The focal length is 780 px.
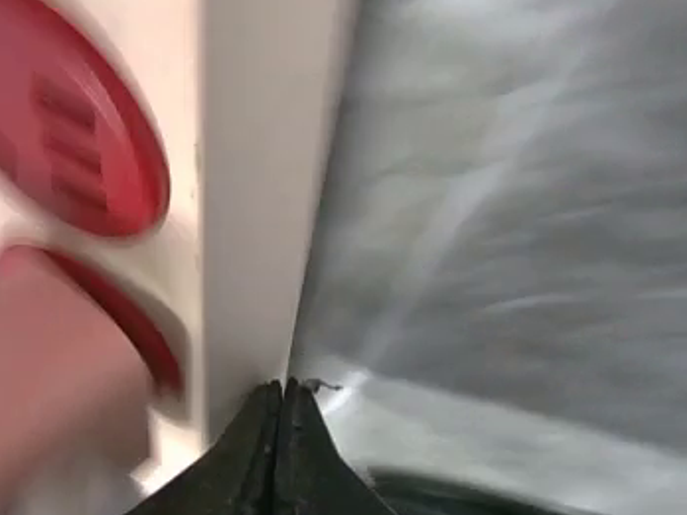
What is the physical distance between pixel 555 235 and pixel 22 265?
76mm

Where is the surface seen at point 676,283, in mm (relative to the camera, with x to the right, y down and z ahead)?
(44, 3, 103)

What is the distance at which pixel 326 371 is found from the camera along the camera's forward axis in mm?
162

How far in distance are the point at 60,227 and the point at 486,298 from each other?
6.5cm

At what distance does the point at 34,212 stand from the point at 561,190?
7.1 cm

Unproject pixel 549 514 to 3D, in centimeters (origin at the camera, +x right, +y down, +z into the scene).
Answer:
(4.3, 5.4, 16.1)

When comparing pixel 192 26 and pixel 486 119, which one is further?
pixel 486 119

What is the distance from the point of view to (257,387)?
135mm

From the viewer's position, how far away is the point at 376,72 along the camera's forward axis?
10.1 centimetres

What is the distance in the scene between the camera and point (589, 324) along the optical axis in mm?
116

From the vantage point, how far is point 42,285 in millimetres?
109

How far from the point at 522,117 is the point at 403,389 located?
0.234ft

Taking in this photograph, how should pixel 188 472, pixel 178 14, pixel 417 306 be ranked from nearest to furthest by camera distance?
1. pixel 178 14
2. pixel 188 472
3. pixel 417 306

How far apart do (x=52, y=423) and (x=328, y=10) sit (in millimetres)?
62

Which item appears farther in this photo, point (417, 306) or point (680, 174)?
point (417, 306)

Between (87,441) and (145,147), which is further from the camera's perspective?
(87,441)

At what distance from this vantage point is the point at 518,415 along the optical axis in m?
0.141

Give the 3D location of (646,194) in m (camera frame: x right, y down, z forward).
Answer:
(0.037, -0.008, 0.096)

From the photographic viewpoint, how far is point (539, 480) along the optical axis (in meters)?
0.153

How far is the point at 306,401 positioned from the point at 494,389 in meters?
0.034

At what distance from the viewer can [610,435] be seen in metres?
0.133

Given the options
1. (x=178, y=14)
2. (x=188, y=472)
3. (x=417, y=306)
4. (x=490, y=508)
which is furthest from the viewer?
(x=490, y=508)

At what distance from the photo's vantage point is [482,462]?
0.158 m
